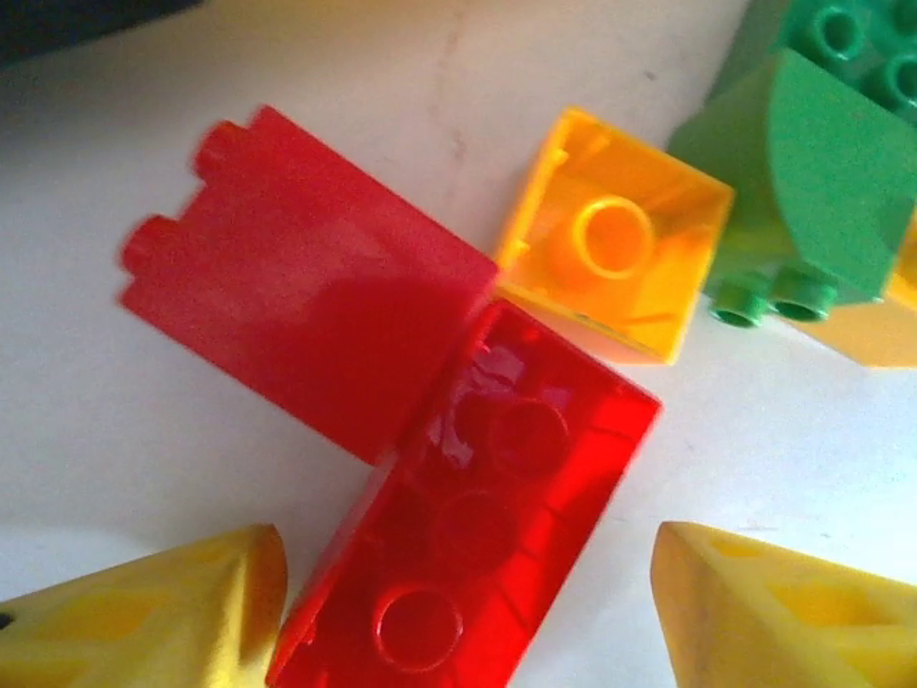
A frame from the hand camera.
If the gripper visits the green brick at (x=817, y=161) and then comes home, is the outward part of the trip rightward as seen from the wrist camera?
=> yes
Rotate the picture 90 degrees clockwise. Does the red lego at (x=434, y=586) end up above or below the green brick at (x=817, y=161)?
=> above
